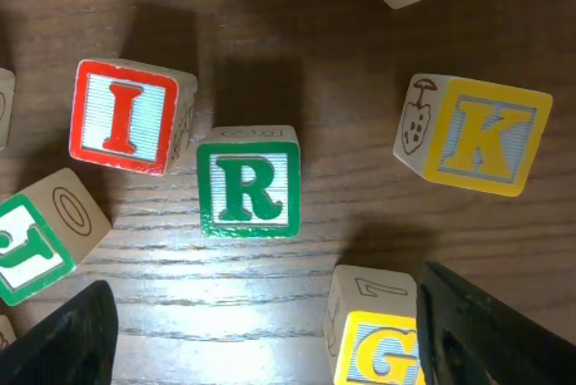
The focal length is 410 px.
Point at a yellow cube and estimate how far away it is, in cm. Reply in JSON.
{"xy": [472, 127], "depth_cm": 11.3}
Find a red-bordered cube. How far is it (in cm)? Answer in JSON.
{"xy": [135, 97], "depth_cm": 11.5}
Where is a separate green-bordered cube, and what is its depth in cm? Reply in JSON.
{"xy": [15, 251], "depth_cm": 12.8}
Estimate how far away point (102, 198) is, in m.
0.155
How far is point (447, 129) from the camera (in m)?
0.113
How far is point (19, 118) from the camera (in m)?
0.150
